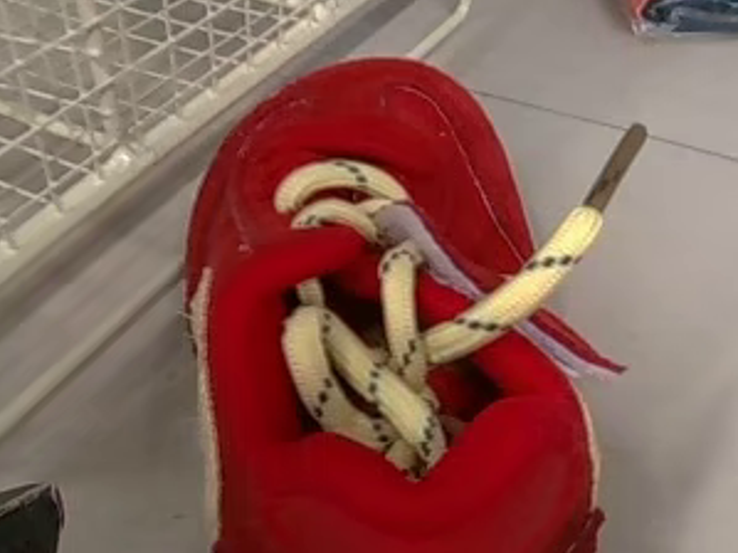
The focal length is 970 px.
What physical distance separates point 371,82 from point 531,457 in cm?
9.3

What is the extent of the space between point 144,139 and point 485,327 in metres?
0.097

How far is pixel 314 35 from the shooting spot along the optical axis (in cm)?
23.3

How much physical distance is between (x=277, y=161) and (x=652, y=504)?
3.48 inches

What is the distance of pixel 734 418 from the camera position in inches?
7.22

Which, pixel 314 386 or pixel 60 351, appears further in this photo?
pixel 60 351

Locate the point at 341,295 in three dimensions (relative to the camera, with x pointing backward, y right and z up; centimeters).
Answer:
(-14.2, -0.4, -0.3)

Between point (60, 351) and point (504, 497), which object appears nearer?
point (504, 497)

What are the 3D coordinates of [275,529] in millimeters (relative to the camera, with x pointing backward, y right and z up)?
(-114, -11, -31)

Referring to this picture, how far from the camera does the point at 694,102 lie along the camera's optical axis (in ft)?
0.885

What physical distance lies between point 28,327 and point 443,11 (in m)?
0.171

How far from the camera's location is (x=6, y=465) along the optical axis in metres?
0.179

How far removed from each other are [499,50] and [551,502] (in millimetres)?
206

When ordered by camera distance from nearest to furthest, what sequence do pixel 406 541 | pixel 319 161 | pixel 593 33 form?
1. pixel 406 541
2. pixel 319 161
3. pixel 593 33

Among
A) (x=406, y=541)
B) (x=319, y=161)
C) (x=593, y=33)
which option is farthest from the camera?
(x=593, y=33)

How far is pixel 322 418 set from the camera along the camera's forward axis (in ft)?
0.413

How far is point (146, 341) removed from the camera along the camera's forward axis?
20.6 cm

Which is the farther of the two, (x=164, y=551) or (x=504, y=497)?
(x=164, y=551)

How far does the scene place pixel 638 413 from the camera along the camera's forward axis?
0.185 meters

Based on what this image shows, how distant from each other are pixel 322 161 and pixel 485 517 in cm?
7.2

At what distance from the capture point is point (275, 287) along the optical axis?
0.133 m

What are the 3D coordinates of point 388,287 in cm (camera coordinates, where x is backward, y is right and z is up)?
(-13.4, 0.2, -0.2)

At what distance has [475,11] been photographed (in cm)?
31.7
